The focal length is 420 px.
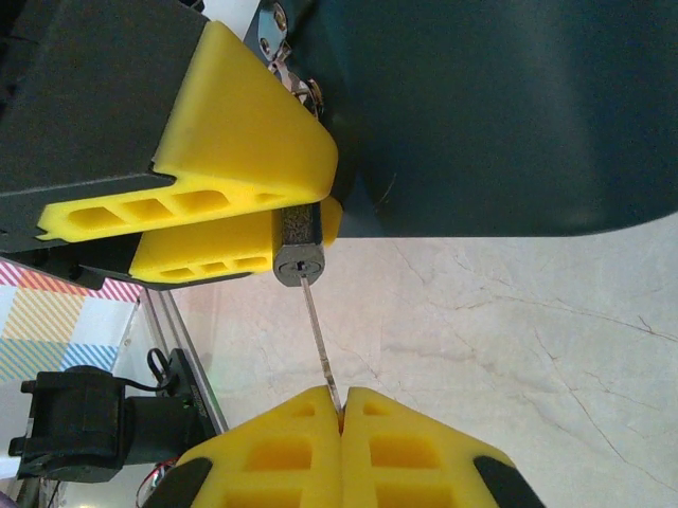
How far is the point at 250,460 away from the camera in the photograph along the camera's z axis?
68 mm

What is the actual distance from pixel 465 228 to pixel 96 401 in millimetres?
376

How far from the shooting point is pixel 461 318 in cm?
22.8

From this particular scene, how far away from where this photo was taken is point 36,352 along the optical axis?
2.064ft

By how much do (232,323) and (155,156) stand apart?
36.7 centimetres

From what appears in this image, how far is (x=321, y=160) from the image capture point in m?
0.094

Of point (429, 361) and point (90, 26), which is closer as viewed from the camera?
point (90, 26)

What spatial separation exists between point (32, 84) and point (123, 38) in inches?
0.72

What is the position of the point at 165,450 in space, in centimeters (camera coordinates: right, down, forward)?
(-16.0, 18.5, 39.2)

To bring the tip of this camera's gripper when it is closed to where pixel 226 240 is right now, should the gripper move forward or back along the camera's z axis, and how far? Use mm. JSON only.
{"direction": "forward", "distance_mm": 30}

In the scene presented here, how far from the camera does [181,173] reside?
0.074 meters

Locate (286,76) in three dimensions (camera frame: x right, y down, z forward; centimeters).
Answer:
(-1.4, -5.2, 12.0)

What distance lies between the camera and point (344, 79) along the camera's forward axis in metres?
0.101

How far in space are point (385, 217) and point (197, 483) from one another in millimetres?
74

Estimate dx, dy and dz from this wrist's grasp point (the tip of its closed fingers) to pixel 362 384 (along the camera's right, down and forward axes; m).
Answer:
(0.017, 0.049, 0.178)

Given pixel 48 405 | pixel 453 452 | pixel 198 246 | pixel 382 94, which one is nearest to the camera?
pixel 453 452

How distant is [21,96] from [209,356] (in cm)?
40.2

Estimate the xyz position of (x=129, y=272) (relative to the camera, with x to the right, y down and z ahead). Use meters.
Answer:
(-0.061, 0.005, 0.123)

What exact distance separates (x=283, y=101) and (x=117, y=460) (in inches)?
15.06

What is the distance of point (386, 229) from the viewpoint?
11.2 centimetres

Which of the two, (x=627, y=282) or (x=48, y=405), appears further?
(x=48, y=405)

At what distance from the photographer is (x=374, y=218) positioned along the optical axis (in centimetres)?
11.4

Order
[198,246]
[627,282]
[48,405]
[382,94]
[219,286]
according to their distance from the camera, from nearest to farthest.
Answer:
[382,94] < [198,246] < [627,282] < [48,405] < [219,286]

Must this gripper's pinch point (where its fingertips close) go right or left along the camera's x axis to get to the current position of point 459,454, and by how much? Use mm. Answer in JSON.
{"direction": "right", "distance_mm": 18}

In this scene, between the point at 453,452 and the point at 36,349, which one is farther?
the point at 36,349

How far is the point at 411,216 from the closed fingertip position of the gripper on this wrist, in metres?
0.049

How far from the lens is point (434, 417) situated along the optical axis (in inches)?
8.91
